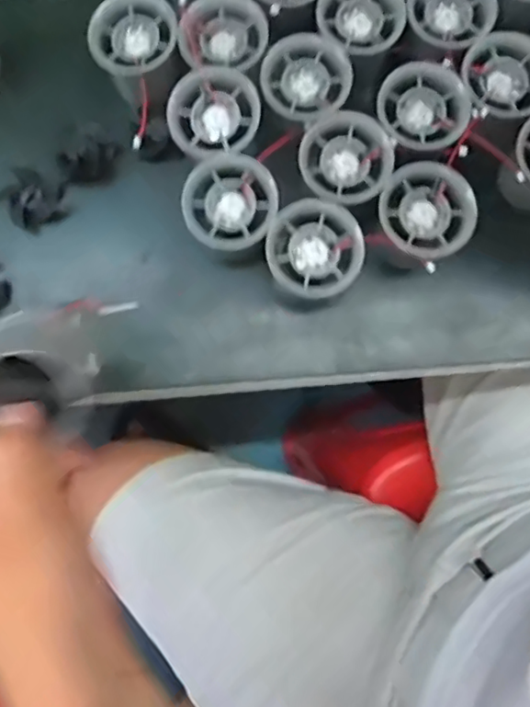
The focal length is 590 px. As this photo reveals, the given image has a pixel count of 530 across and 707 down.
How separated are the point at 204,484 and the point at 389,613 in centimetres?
18.5

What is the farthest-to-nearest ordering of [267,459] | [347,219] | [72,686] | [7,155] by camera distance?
[267,459] → [7,155] → [347,219] → [72,686]

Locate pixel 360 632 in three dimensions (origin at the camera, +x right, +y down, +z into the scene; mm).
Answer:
(77, 219, 514)

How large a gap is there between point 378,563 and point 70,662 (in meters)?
0.326

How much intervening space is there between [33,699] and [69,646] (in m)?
0.021

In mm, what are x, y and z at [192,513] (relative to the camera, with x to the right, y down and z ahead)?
(-63, 133, 532)

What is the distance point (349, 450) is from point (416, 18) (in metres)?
0.544

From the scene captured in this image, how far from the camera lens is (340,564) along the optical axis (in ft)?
1.758

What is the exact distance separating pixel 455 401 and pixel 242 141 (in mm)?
334

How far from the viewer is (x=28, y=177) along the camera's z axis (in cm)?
38.5

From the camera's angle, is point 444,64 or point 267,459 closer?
point 444,64

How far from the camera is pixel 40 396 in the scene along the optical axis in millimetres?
272

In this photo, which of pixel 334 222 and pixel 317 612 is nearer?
pixel 334 222

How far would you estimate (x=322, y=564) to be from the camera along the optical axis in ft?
1.754

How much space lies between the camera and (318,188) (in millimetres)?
343

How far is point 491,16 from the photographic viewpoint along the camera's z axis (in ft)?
1.152

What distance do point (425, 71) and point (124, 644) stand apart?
0.360 m

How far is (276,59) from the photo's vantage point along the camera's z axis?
1.145 feet

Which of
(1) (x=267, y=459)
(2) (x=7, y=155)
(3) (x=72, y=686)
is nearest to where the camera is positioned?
(3) (x=72, y=686)

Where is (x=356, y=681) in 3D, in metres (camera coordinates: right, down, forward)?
(0.070, 0.247, 0.496)

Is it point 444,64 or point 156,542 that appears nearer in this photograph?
point 444,64

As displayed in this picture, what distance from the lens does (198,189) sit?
1.152ft

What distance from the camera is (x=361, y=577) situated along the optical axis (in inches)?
20.97
